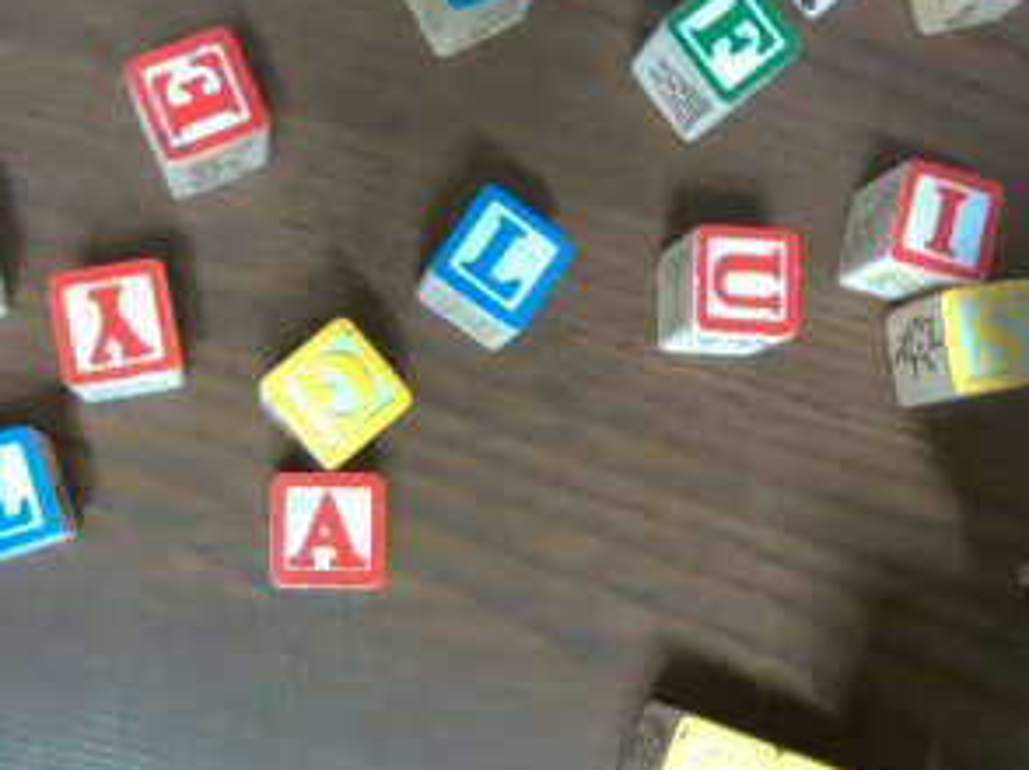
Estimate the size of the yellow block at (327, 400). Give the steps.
Real size: about 3.2 cm
Opposite edges: (289, 432), (381, 356)
Apparent size = sqrt((381 - 289)^2 + (432 - 356)^2) = 119 px
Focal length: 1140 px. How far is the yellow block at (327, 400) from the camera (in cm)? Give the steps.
Distance = focal length * real size / apparent size = 1140 * 3.2 / 119 = 30.7 cm
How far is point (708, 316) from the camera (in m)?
0.314
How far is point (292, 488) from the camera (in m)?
0.300
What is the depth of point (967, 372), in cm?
32.2
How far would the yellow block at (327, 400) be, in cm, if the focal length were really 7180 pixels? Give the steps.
Distance = focal length * real size / apparent size = 7180 * 3.2 / 119 = 193.1 cm
